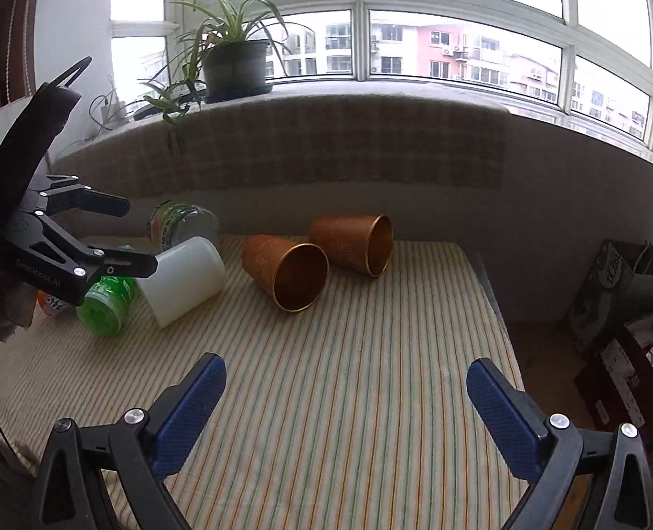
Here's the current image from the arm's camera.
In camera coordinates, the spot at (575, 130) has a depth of 302 mm.
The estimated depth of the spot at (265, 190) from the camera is 447 mm.
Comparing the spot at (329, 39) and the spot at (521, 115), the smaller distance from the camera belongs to the spot at (521, 115).
